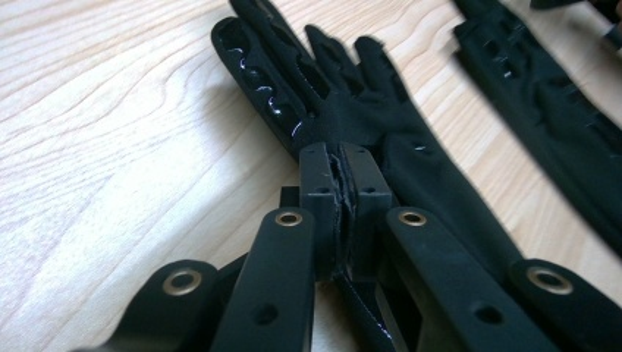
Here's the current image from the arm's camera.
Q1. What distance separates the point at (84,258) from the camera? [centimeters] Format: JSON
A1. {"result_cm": 10}

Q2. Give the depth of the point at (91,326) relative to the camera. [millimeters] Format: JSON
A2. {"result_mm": 92}

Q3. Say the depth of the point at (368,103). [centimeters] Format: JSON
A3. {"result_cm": 16}

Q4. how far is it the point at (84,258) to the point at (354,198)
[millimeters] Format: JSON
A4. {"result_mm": 86}

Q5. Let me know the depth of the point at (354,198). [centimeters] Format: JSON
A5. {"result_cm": 9}

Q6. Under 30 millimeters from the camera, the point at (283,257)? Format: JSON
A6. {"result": false}

